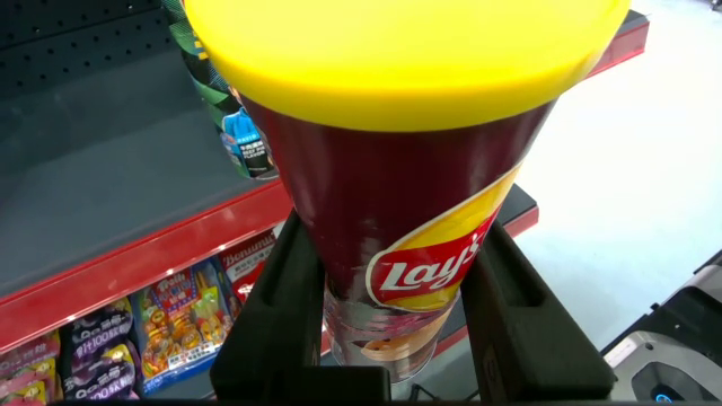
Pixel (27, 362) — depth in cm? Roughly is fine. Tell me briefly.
It's about 63cm away.
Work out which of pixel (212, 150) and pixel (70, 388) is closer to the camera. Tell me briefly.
Pixel (212, 150), it seems.
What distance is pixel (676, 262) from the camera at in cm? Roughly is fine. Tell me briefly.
I'd estimate 133cm.
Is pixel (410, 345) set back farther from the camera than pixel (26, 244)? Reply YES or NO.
NO
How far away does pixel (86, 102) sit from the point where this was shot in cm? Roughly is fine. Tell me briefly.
The depth is 42cm.
